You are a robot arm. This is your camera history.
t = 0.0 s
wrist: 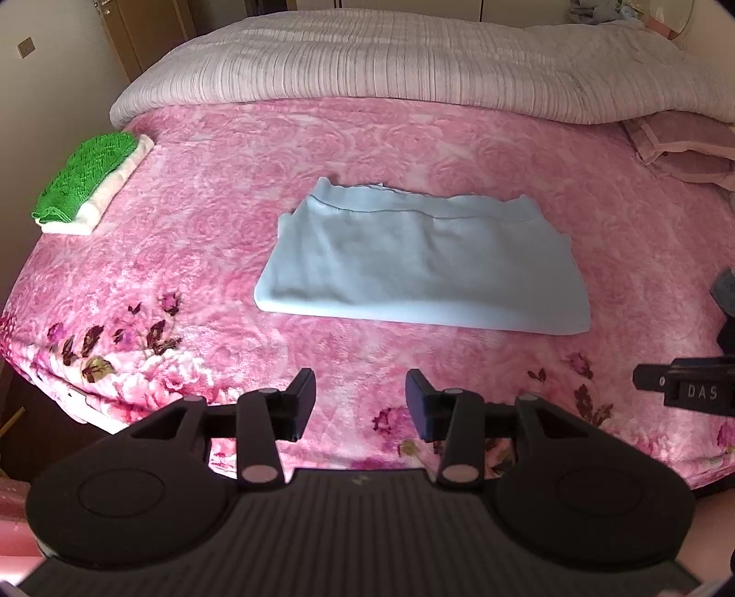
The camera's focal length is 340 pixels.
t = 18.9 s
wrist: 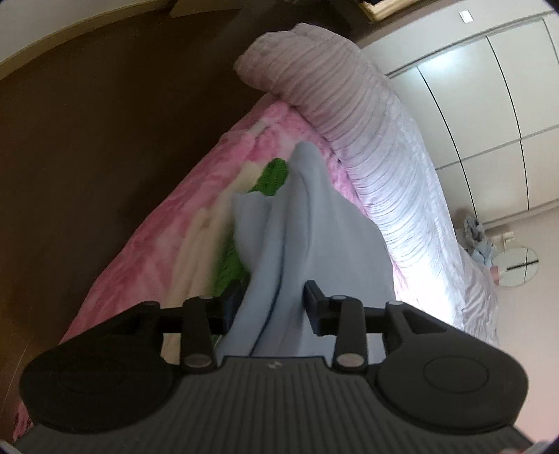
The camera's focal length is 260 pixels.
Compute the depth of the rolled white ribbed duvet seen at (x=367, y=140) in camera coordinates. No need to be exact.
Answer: approx. 49 cm
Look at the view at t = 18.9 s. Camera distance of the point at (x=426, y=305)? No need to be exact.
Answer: approx. 79 cm
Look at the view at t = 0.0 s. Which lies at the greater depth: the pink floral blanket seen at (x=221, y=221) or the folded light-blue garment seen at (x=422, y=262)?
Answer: the pink floral blanket
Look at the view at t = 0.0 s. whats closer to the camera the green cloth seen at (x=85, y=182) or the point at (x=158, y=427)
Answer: the point at (x=158, y=427)
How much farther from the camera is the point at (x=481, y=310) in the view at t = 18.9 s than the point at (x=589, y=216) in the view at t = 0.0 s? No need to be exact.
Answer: 50 cm
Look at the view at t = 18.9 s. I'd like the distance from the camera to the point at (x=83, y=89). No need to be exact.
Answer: approx. 69 cm
